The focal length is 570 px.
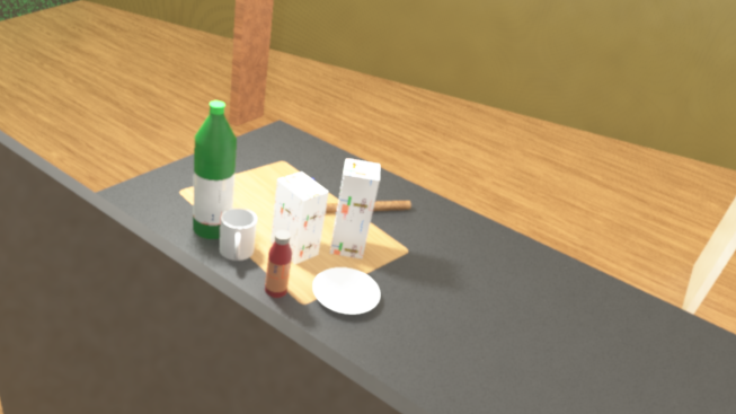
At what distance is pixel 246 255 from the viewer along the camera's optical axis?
49.03 inches

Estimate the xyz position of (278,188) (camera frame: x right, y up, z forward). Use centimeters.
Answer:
(-19.2, 3.9, 122.9)

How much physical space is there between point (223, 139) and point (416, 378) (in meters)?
0.60

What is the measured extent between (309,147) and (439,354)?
33.05 inches

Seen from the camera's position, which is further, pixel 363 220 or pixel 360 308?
pixel 363 220

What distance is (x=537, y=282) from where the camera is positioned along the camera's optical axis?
1373 millimetres

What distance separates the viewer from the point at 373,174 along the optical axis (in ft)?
4.03

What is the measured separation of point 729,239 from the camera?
234.4cm

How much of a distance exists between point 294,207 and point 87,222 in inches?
18.49

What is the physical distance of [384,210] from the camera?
1.50 meters

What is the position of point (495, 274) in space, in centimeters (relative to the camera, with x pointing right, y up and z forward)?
(29.9, -15.9, 136.9)

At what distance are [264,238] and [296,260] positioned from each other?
113 millimetres

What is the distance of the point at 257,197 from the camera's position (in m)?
1.46

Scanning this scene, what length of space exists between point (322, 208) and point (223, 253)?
238mm

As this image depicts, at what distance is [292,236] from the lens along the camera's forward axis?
124.1 centimetres

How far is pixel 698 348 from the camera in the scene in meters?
1.28

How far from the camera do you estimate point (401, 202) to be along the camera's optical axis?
1517 mm

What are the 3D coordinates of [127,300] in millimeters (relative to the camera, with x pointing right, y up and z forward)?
(-349, -136, 824)

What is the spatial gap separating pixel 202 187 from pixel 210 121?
149 millimetres
